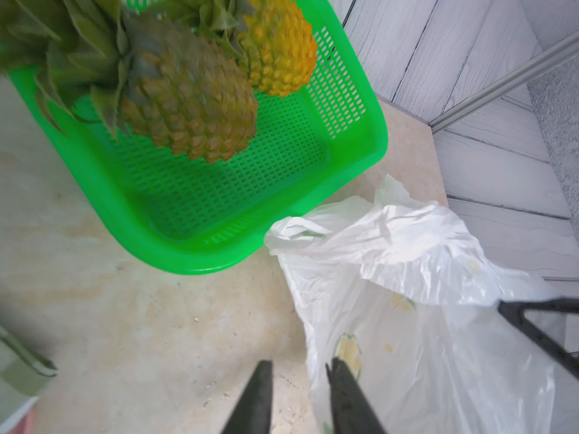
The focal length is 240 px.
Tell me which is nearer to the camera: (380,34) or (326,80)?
(326,80)

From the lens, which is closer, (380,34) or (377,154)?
(377,154)

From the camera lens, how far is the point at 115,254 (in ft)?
0.738

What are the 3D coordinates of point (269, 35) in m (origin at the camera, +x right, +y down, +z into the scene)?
(-0.020, -0.177, 0.264)

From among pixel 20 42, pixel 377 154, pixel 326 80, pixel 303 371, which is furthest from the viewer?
pixel 326 80

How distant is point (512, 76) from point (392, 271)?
69.1 cm

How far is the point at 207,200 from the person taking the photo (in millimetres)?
281

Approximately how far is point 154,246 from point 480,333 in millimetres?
251

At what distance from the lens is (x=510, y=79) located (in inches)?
23.19

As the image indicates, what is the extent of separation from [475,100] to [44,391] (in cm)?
91.3

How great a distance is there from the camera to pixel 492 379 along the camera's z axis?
0.175 meters

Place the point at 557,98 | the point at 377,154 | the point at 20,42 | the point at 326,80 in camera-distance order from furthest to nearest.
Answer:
the point at 557,98 → the point at 326,80 → the point at 377,154 → the point at 20,42

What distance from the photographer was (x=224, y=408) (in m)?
0.241

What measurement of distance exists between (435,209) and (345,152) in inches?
9.23

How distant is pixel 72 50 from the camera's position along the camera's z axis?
14.4cm

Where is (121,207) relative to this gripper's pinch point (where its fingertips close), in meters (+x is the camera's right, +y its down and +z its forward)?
(-0.107, -0.061, 0.062)

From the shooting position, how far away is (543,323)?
17.0cm

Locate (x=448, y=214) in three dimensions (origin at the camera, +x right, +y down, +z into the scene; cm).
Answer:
(12.9, -0.2, 19.4)

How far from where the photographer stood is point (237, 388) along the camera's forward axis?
0.253 m

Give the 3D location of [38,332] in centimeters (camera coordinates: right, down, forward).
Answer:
(-19.2, 8.3, 18.6)

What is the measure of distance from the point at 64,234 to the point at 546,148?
893 mm

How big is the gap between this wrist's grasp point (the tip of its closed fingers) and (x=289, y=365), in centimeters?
22.8

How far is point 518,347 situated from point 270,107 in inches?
14.72

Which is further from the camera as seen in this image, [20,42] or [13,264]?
[13,264]

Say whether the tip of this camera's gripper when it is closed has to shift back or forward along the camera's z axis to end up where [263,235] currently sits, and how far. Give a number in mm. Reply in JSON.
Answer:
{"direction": "forward", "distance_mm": 117}

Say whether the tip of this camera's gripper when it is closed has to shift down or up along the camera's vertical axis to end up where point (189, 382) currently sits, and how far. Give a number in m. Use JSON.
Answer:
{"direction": "down", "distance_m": 0.096}

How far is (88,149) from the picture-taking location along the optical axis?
154 millimetres
